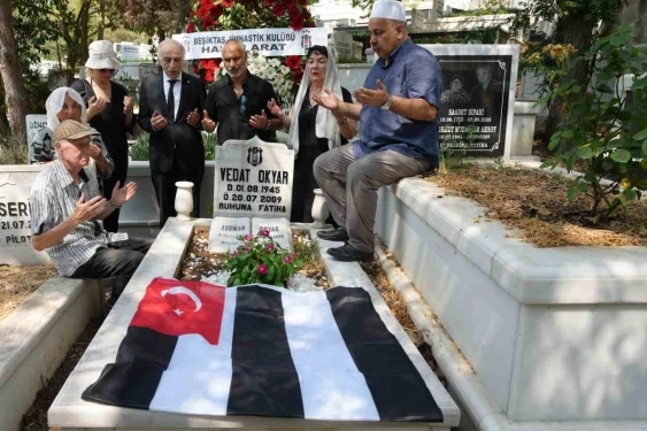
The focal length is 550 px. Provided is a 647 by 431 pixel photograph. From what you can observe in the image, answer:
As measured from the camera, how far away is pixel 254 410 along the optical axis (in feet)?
6.82

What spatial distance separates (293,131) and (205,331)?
2.59m

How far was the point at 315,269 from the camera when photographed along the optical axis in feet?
12.8

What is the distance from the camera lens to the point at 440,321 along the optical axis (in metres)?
3.10

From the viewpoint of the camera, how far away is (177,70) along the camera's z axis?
4604mm

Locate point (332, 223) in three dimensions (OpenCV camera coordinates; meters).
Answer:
(0.08, 0.07, 4.96)

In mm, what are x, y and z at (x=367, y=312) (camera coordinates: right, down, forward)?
(234, 524, 2999)

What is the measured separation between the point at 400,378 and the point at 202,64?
4.43 m

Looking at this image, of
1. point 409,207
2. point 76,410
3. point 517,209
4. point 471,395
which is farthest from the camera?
point 409,207

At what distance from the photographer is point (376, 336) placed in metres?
2.74

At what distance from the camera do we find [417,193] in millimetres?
3431

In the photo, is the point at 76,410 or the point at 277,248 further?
the point at 277,248

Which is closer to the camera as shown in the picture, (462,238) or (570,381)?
(570,381)

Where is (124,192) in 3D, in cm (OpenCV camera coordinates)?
(-136, -16, 367)

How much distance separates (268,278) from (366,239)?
831 mm

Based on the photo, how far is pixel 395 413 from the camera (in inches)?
83.9

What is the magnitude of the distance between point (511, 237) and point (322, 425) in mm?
1184

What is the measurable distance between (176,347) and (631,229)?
7.32 ft

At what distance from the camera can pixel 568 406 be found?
225cm

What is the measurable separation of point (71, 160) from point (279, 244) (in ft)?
5.06

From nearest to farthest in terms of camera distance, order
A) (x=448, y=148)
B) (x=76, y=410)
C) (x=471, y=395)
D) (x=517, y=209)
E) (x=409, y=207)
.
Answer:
(x=76, y=410) → (x=471, y=395) → (x=517, y=209) → (x=409, y=207) → (x=448, y=148)

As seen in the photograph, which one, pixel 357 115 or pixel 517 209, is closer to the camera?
pixel 517 209

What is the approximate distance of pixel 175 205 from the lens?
4.75 metres
